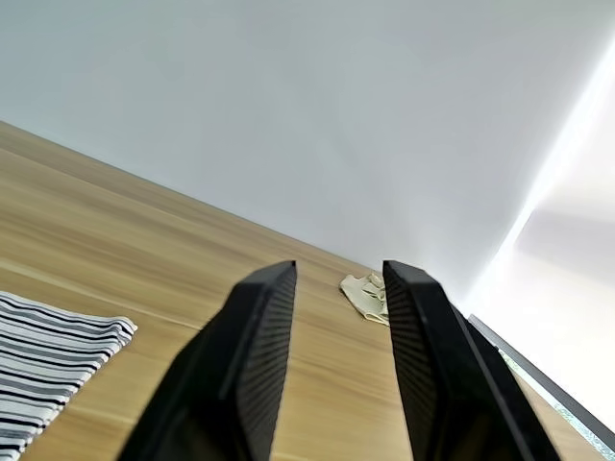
Not the pixel distance, the real one: how far is the surface at [403, 285] from the surface at [475, 320], in cm? Tell me briefly.
94.7 centimeters or so.
How far away from the viewer does the surface at [475, 320] sit, in cm? Tell me briefly.
Roughly 87.4 centimeters from the viewpoint.
What's the camera's distance to the surface at [545, 299], in cm? Tell me briefly.
The depth is 74.0 centimeters.
Distance from camera: which is greater, the surface at [108, 169] or the surface at [403, 285]? Tell me briefly.
It's the surface at [108, 169].
